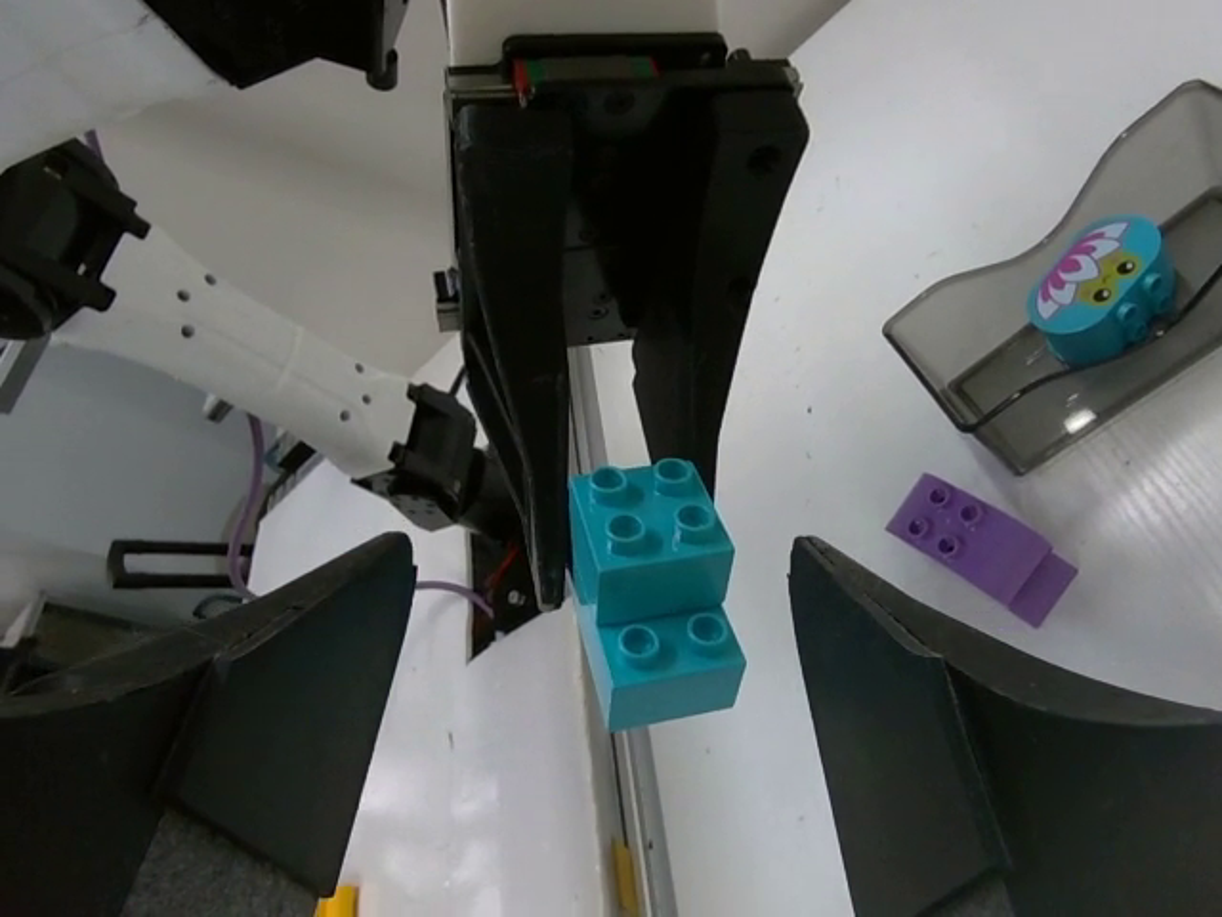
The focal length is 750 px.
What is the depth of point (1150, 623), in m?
0.298
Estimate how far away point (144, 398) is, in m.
2.377
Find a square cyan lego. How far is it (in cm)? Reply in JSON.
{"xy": [652, 543], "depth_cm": 16.5}
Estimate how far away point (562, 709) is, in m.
0.502
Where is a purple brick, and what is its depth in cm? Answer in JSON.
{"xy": [951, 526], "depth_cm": 31.1}
